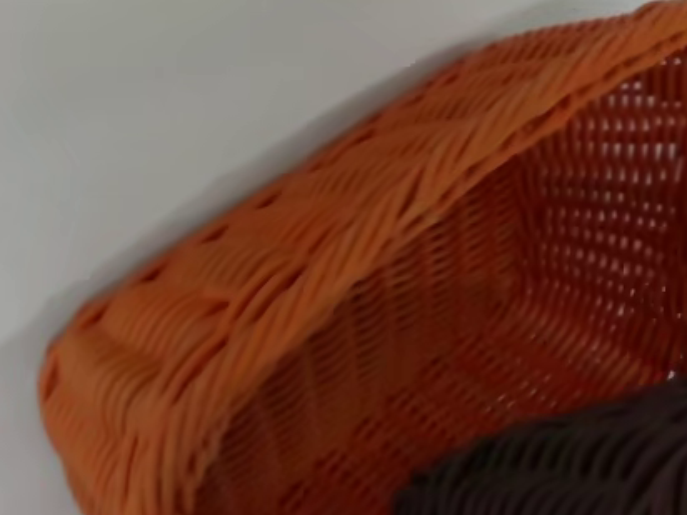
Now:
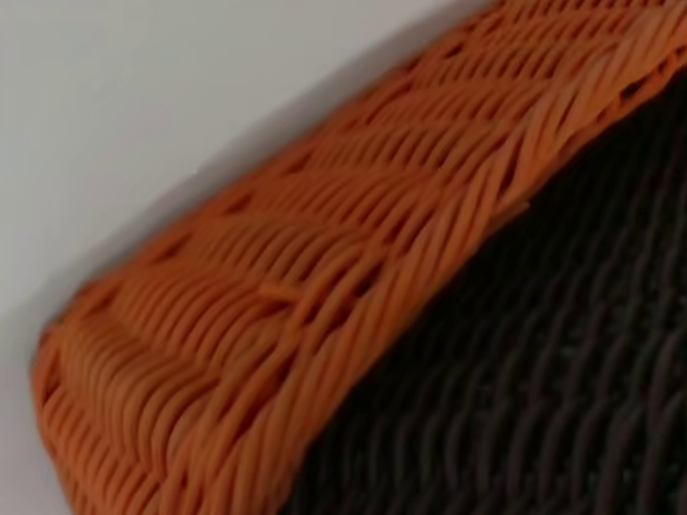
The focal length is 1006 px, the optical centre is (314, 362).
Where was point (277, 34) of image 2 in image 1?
[248, 92]
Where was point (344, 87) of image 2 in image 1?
[315, 144]
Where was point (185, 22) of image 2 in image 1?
[162, 76]
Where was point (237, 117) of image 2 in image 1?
[213, 162]
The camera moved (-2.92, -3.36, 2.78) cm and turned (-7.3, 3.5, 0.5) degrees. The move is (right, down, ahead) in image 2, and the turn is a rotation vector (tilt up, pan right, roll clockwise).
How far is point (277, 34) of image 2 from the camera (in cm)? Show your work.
Same point in image 1: (248, 92)
Lens distortion: small
With the camera's turn undone = (248, 92) rotated by (7.3, -3.5, -0.5) degrees = (179, -52)
Parallax in x = 179 - 277 = -98 px
Pixels from centre = 179 - 314 = -135 px
Depth = (focal length * move right - pixels from centre * move ahead) / parallax = (1006 * (-2.92) - (-135) * 2.78) / (-98) = (-2937.52 - (-375.3)) / (-98) = -2562.22 / (-98) = 26.1 cm
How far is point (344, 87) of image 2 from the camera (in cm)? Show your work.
Same point in image 1: (315, 144)
Lens distortion: small
With the camera's turn undone = (315, 144) rotated by (7.3, -3.5, -0.5) degrees = (250, 5)
Parallax in x = 250 - 344 = -94 px
Pixels from centre = 250 - 314 = -64 px
Depth = (focal length * move right - pixels from centre * move ahead) / parallax = (1006 * (-2.92) - (-64) * 2.78) / (-94) = (-2937.52 - (-177.92)) / (-94) = -2759.6 / (-94) = 29.4 cm
